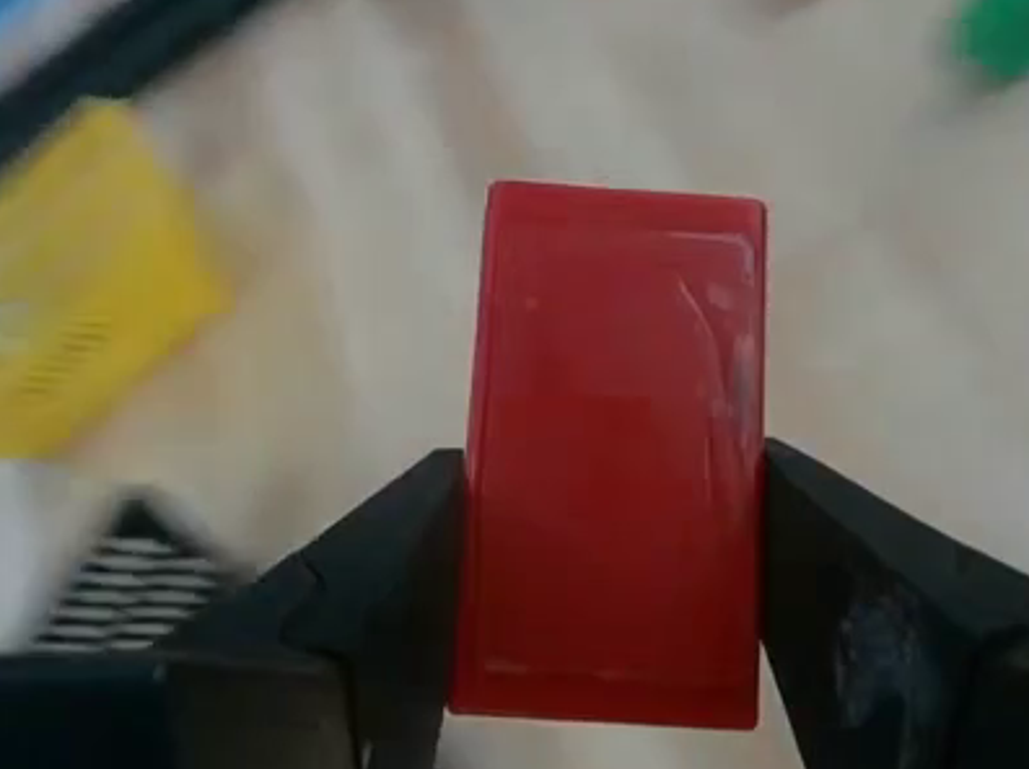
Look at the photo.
A grasp on the red block requires a jaw opening of about 3.4 cm.
The length of the red block is about 6.1 cm.
From the lens, the red block is about 9.7 cm away.
